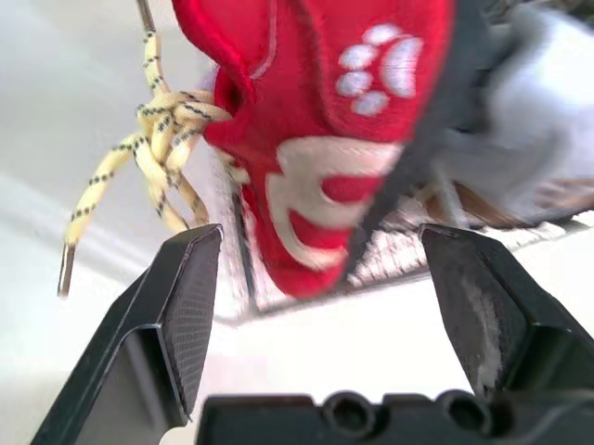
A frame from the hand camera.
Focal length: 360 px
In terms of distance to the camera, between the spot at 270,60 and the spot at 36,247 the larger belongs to the spot at 36,247.
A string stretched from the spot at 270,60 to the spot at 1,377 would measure 8.5 inches.
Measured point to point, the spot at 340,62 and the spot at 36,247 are 8.5 inches apart.
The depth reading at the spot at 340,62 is 3.0 inches.
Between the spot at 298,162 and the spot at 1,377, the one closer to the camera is the spot at 298,162.
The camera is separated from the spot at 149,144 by 4.3 inches.
